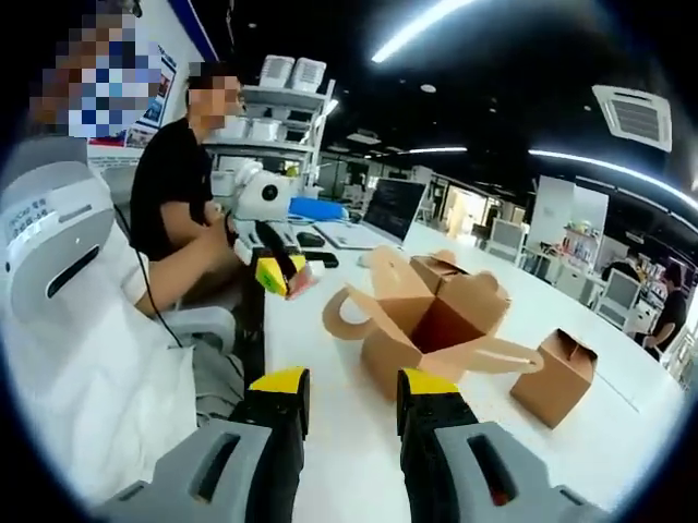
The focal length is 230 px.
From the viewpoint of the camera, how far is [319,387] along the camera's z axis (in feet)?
0.708

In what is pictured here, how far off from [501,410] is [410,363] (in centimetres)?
15.8

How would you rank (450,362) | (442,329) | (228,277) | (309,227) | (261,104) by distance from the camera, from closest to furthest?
(450,362)
(442,329)
(228,277)
(309,227)
(261,104)

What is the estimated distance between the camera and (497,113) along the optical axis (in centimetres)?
236.8

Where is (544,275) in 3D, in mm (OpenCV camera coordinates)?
(3811, 245, 3395)

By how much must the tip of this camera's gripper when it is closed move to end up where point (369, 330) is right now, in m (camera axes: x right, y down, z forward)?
(0.001, -0.005, 0.037)

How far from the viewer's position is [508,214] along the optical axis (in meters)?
4.699

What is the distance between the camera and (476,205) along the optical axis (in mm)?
4978

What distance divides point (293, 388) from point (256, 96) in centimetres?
258.1

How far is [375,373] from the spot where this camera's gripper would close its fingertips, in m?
0.138

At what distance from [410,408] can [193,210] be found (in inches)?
32.26

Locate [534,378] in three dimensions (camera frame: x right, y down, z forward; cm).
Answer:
(22.5, 14.4, 19.0)

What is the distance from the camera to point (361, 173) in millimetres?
5771

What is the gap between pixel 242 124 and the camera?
5.598ft

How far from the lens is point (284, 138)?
2917mm

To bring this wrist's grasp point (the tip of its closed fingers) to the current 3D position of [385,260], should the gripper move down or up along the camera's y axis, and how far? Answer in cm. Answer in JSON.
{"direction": "up", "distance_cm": 5.8}

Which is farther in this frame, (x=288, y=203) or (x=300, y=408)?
(x=288, y=203)

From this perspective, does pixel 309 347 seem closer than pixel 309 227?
Yes

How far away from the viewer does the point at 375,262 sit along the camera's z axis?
301 mm

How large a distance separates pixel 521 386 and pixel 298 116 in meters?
3.920

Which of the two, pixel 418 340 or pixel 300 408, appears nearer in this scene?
pixel 300 408

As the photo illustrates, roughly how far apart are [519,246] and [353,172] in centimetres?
462.6

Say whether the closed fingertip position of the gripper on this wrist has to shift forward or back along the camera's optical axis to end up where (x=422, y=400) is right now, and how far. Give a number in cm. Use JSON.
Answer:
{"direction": "back", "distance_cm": 5.3}

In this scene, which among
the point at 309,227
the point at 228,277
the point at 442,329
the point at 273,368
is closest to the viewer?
the point at 273,368

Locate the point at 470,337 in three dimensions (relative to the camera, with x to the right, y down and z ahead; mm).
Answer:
(137, 87, 234)

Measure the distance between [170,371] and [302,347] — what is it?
17.7 centimetres

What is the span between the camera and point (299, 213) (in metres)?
1.206
